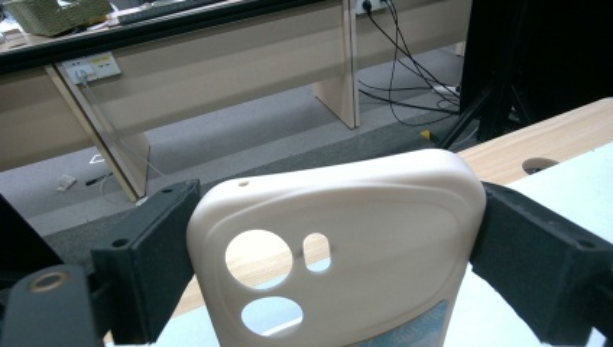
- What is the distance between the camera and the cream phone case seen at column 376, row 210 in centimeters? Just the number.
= 8
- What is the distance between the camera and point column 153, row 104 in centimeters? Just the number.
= 136
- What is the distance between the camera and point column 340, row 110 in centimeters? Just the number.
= 187
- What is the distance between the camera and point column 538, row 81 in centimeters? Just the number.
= 121
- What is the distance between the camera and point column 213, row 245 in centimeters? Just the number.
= 8
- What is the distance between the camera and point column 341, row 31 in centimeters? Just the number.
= 148
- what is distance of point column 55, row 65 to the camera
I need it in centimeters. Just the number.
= 113
